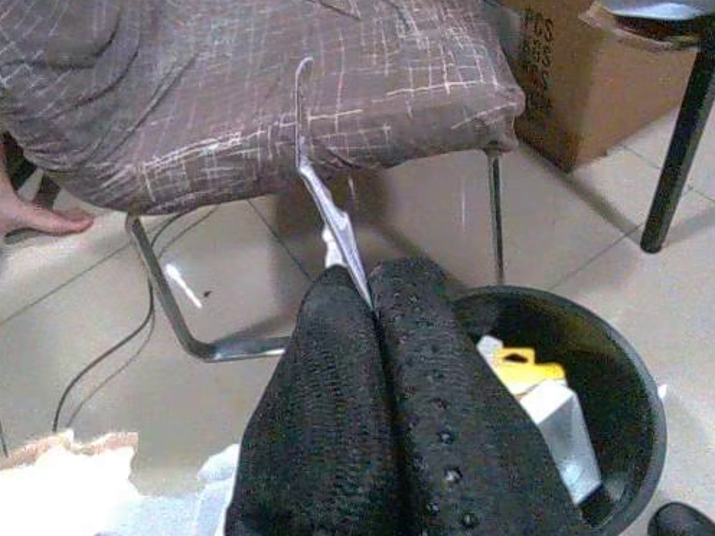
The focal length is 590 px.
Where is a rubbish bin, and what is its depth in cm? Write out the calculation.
Position in the image: (611, 383)
Opposite edges: (518, 287), (648, 501)
Size in pixels = √((648 - 518)² + (501 - 287)²) = 250 px
True size ≈ 21.2 cm
Distance from the camera = focal length × true size / size in pixels = 590 × 21.2 / 250 = 50.0 cm
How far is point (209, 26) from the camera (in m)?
0.701
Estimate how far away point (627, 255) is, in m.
0.854
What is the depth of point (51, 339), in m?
0.990
